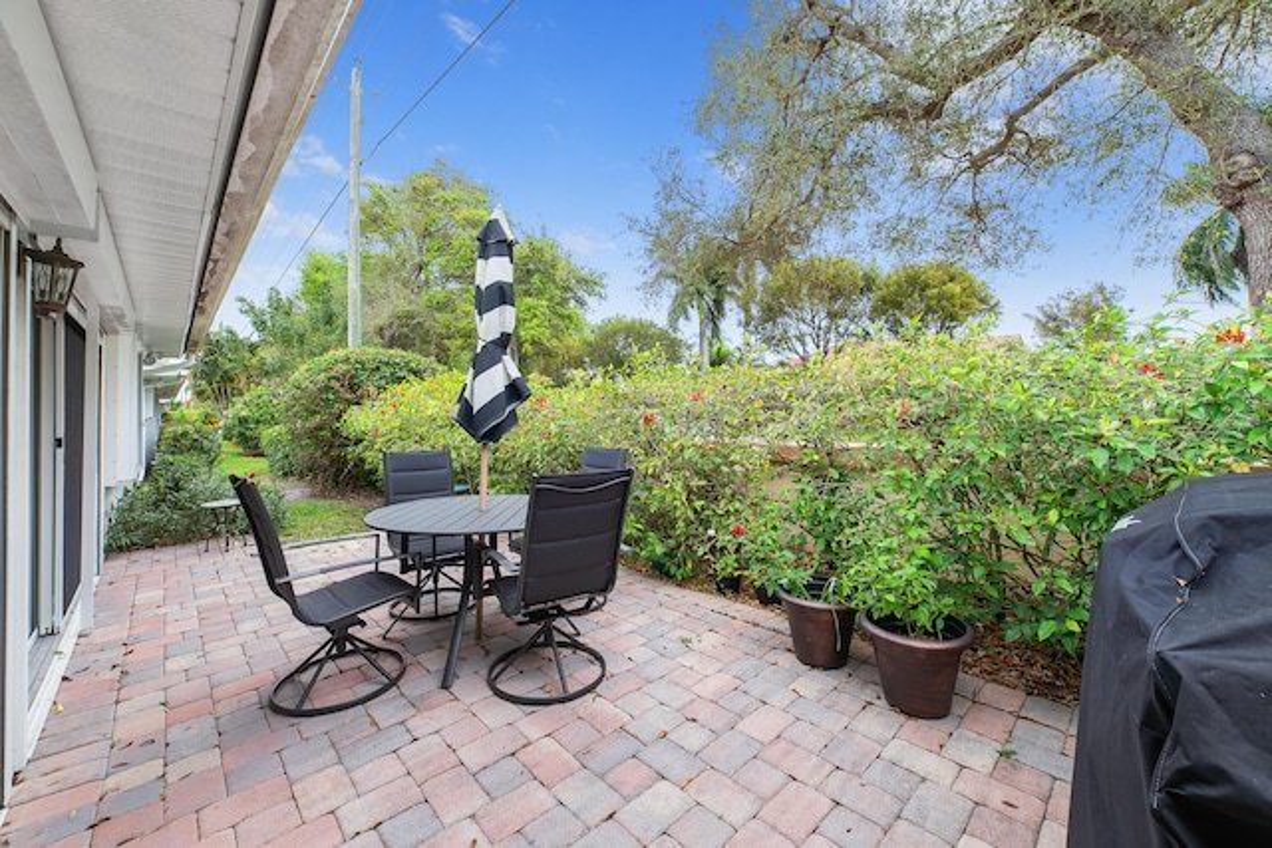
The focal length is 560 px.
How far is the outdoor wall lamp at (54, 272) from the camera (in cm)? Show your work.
Edges: (57, 237), (56, 315)
True span ≈ 34.4 cm
Span in pixels = √((57 − 56)² + (315 − 237)²) = 78 px
Depth = focal length × true span ÷ span in pixels = 560 × 34.4 ÷ 78 = 247.0 cm
